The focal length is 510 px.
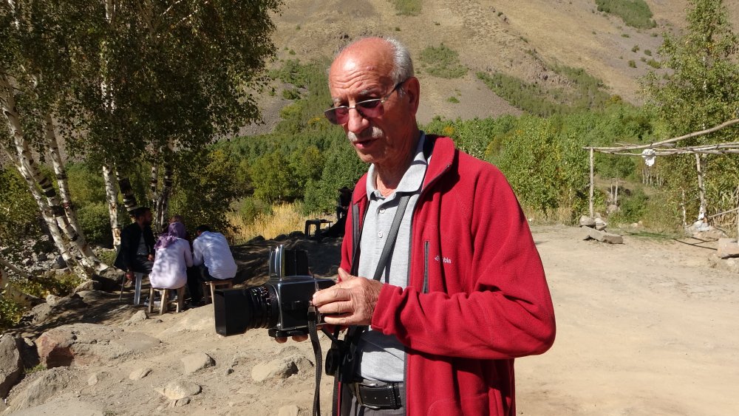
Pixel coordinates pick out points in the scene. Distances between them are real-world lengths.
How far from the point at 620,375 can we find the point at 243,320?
4330 mm

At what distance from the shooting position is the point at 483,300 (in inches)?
48.2

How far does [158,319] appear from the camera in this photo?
269 inches

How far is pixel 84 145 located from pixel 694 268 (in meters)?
10.9

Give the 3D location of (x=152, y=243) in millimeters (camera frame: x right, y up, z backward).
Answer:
(-3278, -536, -7711)

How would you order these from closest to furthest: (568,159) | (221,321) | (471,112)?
1. (221,321)
2. (568,159)
3. (471,112)

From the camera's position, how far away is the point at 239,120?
980cm

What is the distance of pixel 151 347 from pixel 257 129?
54.9m

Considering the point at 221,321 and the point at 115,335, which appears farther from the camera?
the point at 115,335

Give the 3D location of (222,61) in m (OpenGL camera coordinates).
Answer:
(-2.74, 2.72, -9.47)

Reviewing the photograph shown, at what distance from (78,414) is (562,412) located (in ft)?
12.1

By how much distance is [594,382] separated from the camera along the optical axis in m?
4.47

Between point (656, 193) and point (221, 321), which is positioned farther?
point (656, 193)

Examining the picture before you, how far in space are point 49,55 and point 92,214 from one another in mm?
10629

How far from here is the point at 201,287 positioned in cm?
773

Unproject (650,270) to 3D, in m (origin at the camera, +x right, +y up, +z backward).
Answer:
(5.00, -1.10, -9.08)

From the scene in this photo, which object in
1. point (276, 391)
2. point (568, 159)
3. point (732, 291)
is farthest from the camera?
point (568, 159)

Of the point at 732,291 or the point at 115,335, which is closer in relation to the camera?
the point at 115,335

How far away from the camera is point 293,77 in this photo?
7438 centimetres

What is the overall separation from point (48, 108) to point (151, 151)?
351cm

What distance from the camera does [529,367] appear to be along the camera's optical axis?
4.82 metres

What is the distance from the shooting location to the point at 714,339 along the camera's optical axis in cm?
574

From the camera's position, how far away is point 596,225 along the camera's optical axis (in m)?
12.5
